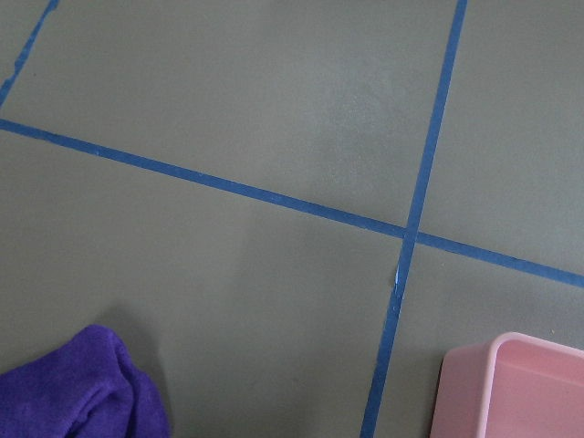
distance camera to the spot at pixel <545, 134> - 38.7 cm
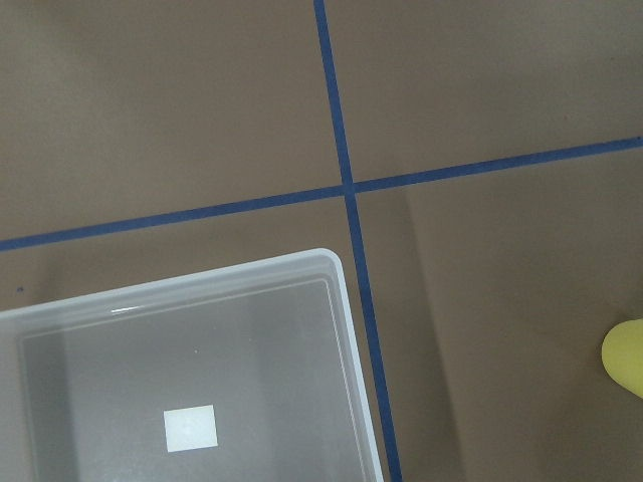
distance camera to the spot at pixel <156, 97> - 44.8 cm
